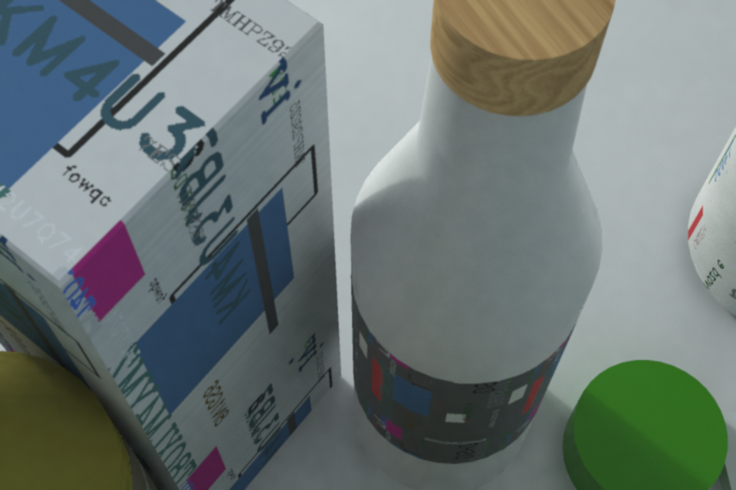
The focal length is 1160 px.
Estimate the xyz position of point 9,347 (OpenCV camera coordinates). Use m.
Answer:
(-0.106, 0.030, 0.342)

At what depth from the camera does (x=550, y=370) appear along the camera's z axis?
0.306 meters

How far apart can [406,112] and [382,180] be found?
0.197 m

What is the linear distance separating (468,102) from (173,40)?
0.058 m

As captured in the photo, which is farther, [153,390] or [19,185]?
[153,390]

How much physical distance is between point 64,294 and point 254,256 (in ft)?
0.232

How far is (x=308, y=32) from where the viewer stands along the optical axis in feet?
0.720

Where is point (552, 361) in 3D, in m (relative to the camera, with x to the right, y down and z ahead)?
(0.047, 0.030, 0.296)

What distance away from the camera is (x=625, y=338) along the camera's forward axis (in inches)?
16.21

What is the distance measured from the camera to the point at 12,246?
0.200 metres

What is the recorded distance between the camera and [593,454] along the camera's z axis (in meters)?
0.370

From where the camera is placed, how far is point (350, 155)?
17.47 inches

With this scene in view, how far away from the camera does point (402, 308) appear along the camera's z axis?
0.860 feet

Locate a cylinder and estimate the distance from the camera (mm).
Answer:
(645, 431), 373 mm

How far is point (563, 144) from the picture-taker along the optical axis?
218 mm

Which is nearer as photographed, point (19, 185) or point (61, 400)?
point (19, 185)

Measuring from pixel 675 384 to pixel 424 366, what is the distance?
13.4cm

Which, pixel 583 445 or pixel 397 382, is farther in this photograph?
pixel 583 445
